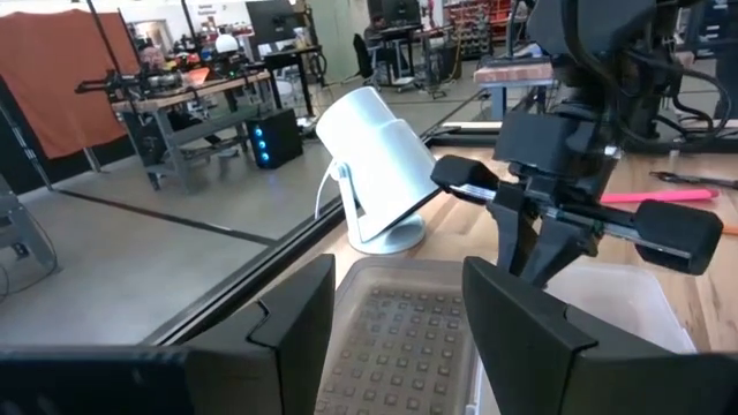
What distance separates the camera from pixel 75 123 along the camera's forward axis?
3.898 m

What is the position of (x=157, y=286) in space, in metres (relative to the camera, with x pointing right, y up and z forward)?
(-1.304, -0.462, 2.260)

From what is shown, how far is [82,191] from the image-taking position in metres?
4.311

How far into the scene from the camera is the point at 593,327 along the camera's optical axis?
65 millimetres

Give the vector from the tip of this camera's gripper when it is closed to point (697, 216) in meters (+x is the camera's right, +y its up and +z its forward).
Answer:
(0.172, 0.016, 0.097)

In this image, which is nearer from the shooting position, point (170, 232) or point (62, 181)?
point (170, 232)

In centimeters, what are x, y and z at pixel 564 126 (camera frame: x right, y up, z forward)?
(11.4, 5.0, 22.0)

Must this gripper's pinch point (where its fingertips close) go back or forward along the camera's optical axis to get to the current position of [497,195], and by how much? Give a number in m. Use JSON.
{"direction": "forward", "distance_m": 0.173}

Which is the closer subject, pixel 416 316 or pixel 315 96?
pixel 416 316

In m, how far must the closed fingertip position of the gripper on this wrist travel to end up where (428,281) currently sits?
0.292

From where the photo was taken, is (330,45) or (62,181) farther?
(330,45)

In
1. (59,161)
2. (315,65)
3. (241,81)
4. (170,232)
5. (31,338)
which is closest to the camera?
(31,338)

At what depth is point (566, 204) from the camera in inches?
10.23

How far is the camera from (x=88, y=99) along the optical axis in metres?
3.928

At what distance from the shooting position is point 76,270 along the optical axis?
260.3cm

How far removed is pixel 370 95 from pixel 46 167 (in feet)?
18.040

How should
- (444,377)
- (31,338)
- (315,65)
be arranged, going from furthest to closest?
(315,65) > (31,338) > (444,377)

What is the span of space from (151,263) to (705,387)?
9.696ft

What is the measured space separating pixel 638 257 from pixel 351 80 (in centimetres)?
594.4

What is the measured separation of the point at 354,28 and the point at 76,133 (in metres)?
3.905

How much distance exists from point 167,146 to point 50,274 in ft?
4.711

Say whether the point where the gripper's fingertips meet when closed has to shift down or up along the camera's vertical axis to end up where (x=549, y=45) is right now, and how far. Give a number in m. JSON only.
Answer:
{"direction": "up", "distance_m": 0.122}

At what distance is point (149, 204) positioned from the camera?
3.570 m

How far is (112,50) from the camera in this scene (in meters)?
3.815

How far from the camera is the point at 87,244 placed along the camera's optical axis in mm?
2979

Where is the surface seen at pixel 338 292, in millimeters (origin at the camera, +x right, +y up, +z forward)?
(-35, -87, 397)

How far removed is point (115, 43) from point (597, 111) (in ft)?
15.904
